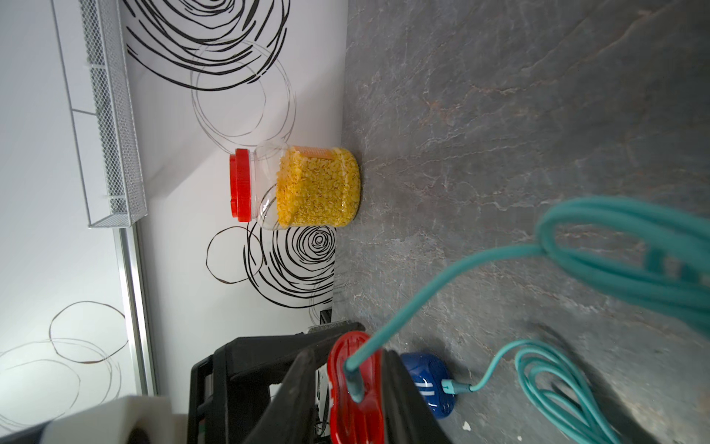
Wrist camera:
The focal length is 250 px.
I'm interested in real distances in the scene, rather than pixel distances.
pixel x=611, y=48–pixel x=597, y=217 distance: 88 mm
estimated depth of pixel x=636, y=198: 131 mm
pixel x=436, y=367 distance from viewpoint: 247 mm
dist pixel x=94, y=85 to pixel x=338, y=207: 408 mm
